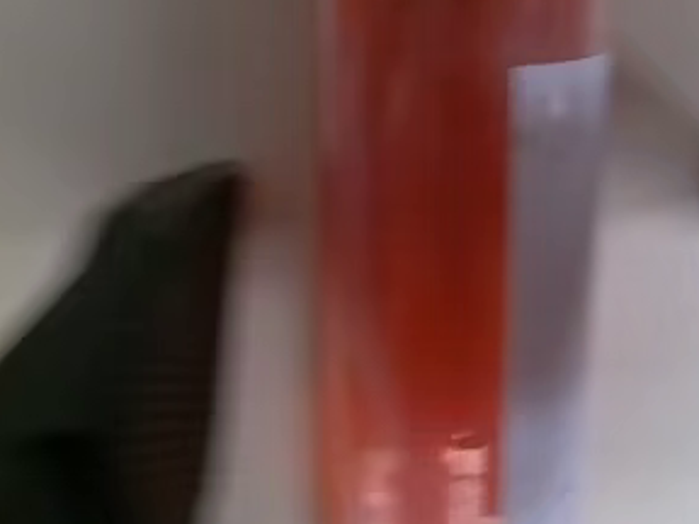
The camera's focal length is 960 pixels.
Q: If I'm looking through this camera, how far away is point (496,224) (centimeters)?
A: That's 9.0 cm.
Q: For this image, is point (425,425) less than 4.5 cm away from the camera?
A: No.
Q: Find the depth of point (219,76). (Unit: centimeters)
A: I'd estimate 10.4 cm.
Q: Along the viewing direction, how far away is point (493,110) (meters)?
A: Looks like 0.085 m.
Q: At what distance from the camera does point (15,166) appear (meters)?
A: Looks like 0.112 m.
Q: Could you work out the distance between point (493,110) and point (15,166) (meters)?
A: They're about 0.058 m apart.
